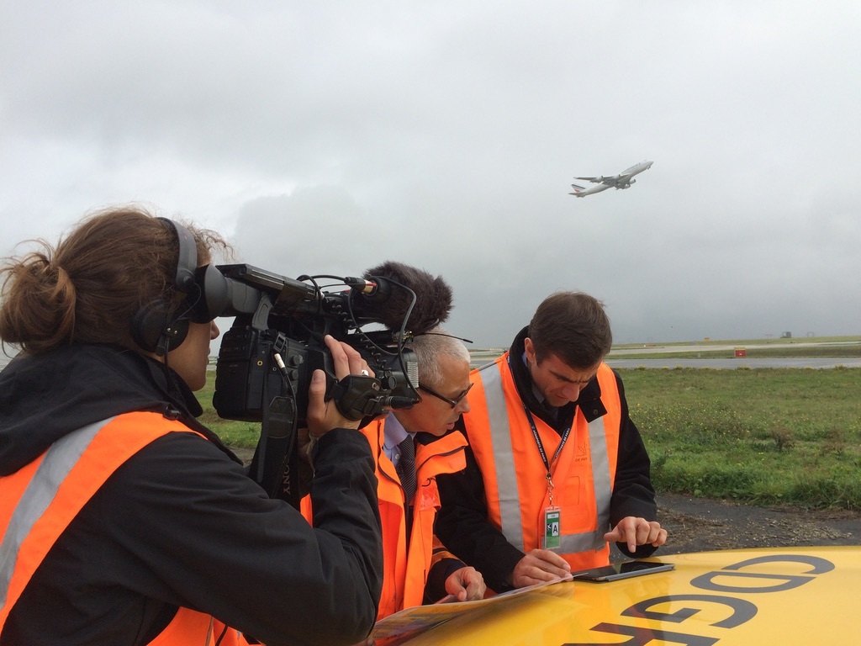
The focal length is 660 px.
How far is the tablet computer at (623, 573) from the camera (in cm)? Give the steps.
Opposite edges: (575, 580), (669, 563)
Physical size ≈ 34.0 cm
Apparent size = √((669 − 575)² + (580 − 563)²) = 96 px
Distance = focal length × physical size / apparent size = 660 × 34.0 / 96 = 233.8 cm
